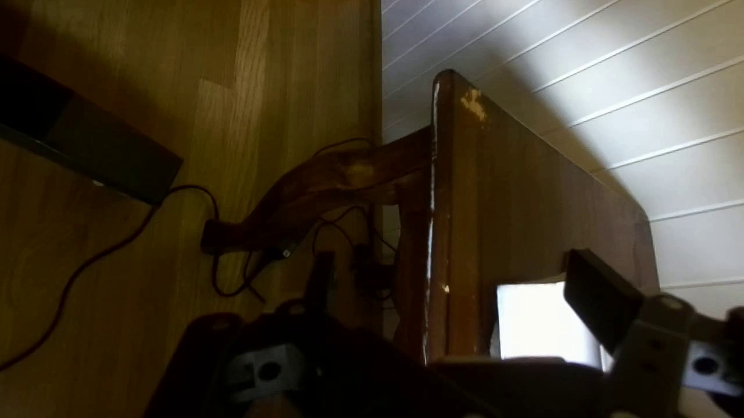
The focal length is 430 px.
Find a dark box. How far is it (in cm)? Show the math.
Location: (98, 133)
Edge pixels: (61, 164), (94, 103)
Apparent span = √((94 - 61)² + (164 - 103)²) = 69 px
Real span ≈ 7.8 cm
Distance = focal length × real span / apparent span = 430 × 7.8 / 69 = 48.6 cm
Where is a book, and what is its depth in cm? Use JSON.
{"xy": [528, 319], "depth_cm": 21.0}
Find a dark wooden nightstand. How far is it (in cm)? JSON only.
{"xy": [523, 197], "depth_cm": 32.0}
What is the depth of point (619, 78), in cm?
57.6
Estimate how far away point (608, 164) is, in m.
0.56
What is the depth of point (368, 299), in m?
0.84
